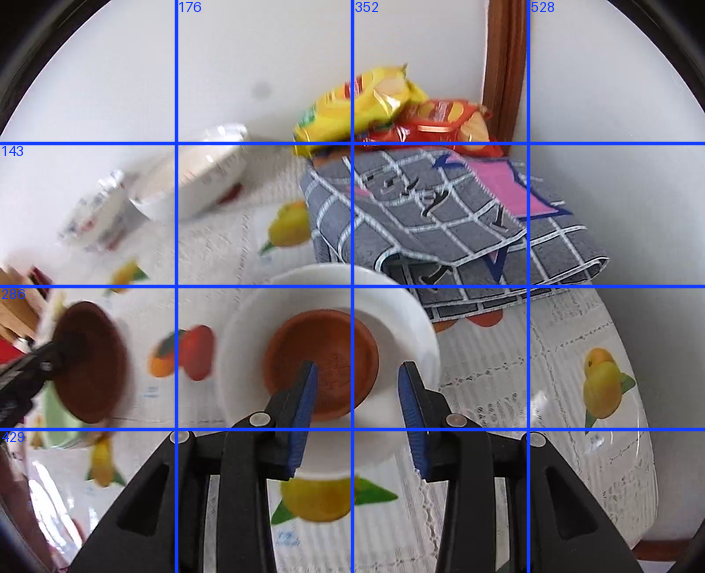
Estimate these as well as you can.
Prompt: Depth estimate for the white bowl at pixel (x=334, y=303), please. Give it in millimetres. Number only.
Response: 172

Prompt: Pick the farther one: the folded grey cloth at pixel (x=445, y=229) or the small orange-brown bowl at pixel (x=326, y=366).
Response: folded grey cloth

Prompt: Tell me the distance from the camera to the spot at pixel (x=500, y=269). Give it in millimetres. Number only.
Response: 204

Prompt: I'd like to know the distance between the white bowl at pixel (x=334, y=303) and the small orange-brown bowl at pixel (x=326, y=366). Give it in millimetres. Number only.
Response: 40

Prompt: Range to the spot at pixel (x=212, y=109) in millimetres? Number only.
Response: 320

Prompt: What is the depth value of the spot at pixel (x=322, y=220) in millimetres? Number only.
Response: 205

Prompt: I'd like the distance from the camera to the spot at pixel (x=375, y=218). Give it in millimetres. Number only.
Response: 176

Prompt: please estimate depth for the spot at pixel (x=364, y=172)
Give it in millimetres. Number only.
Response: 249

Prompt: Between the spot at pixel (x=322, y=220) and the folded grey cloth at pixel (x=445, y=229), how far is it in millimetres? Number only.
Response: 101

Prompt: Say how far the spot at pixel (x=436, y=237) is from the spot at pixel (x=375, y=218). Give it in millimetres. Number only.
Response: 59

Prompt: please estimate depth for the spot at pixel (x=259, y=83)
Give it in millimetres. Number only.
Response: 311

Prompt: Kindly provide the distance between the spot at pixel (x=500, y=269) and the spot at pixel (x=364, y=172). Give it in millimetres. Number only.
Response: 157

